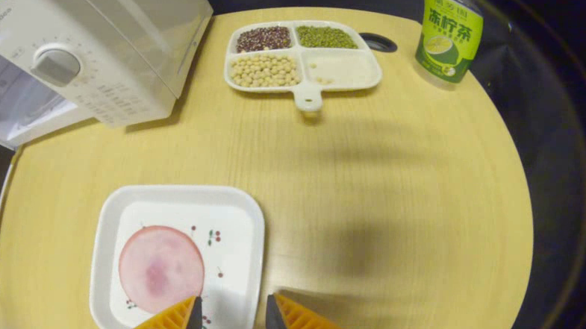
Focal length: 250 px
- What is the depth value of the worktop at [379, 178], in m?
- 0.197 m
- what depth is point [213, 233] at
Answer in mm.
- 169 mm
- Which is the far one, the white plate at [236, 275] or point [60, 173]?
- point [60, 173]
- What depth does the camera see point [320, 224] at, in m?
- 0.179 m
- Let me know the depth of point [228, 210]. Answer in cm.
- 17.7 cm
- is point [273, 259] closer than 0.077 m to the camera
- no
